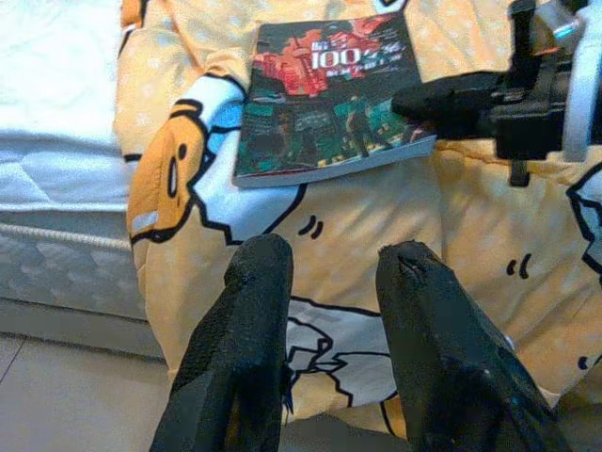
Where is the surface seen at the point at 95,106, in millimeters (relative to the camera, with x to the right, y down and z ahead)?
(-202, -117, 368)

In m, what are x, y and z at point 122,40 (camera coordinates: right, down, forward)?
(-0.164, -0.169, 0.343)

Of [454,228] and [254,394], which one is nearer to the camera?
[254,394]

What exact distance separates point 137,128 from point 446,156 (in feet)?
0.83

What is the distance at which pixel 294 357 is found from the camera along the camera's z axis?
0.40 metres

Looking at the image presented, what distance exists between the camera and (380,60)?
1.090ft

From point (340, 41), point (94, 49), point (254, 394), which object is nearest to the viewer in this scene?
point (254, 394)

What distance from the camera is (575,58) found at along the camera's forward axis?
184 mm

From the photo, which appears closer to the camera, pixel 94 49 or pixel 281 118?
pixel 281 118

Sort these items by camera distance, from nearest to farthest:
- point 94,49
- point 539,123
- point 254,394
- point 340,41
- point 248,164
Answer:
point 254,394, point 539,123, point 248,164, point 340,41, point 94,49

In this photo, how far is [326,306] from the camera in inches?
13.45

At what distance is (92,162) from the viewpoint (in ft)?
1.17

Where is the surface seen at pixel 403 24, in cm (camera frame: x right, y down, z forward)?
(9.6, -19.7, 36.6)

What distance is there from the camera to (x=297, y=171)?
268mm

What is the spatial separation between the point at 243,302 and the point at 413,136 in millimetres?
217

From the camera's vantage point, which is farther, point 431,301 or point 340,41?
point 340,41

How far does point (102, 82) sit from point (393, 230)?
0.33 metres

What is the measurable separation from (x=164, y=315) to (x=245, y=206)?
0.14 m

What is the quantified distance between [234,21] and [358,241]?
0.24m

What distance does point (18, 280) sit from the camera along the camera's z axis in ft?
1.71

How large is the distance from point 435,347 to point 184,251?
268 mm

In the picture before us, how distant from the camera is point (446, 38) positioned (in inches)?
14.47

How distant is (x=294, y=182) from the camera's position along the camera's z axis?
275mm
